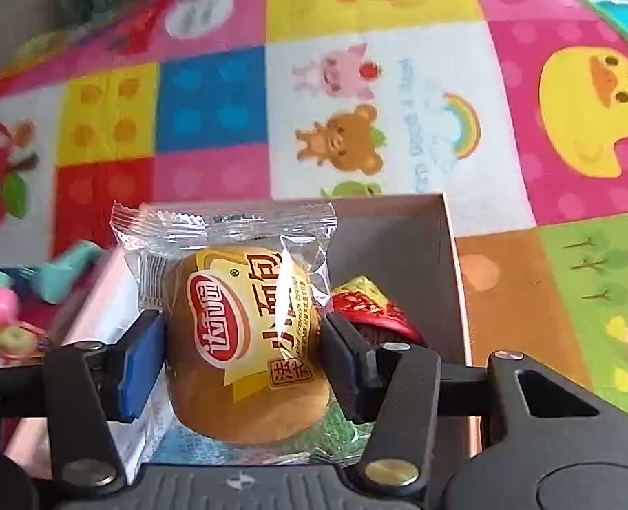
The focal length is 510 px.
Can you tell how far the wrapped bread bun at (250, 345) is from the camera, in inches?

Around 5.0 inches

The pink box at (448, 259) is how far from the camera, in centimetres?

Around 26.8 centimetres

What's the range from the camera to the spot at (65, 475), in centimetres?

Around 5.3 centimetres

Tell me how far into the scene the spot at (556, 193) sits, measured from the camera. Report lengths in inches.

Around 14.5 inches

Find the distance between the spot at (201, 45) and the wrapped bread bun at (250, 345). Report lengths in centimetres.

Around 38.4 centimetres

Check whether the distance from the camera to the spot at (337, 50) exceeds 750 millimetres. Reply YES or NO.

NO

